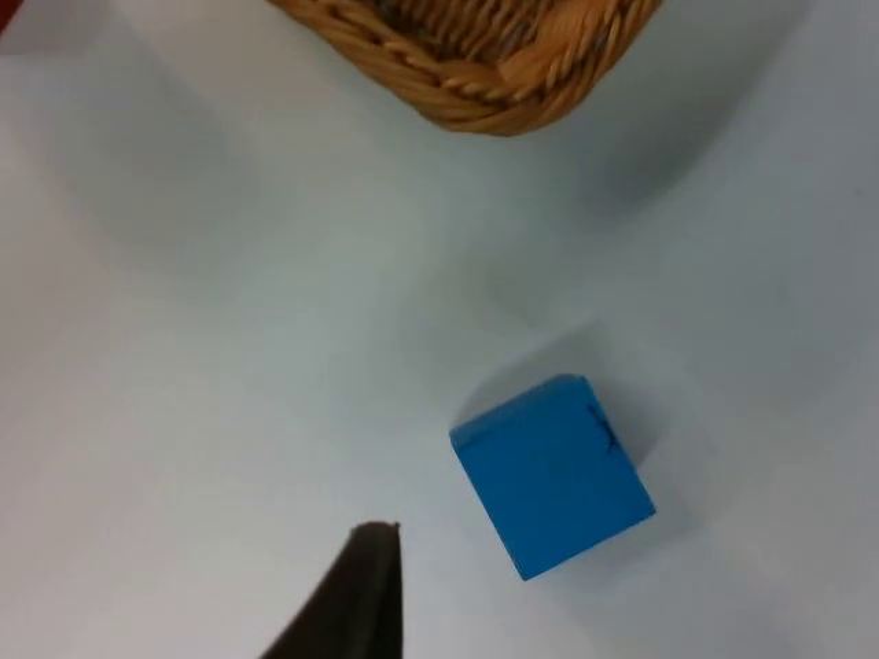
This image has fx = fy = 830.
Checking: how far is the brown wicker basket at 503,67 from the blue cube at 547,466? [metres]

Looks like 0.135 m.

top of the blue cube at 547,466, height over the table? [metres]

Its top is 0.046 m up.

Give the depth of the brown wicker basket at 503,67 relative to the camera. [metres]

About 0.285 m.

